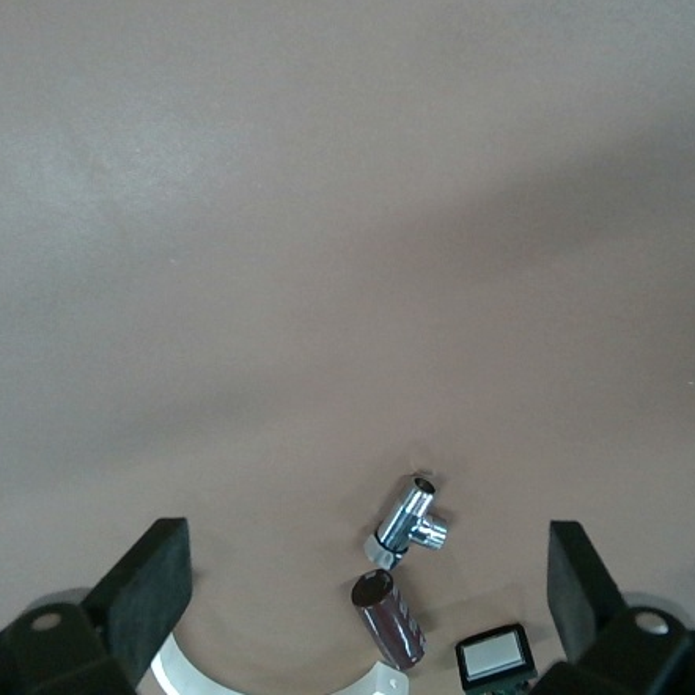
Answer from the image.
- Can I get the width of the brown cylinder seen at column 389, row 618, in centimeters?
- 2.9 cm
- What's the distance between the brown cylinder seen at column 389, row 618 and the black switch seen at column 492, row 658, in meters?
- 0.083 m
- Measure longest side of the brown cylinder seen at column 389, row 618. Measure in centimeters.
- 6.8 cm
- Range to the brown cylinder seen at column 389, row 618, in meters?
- 0.386 m
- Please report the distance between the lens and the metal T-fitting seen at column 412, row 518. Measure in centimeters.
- 36.7 cm
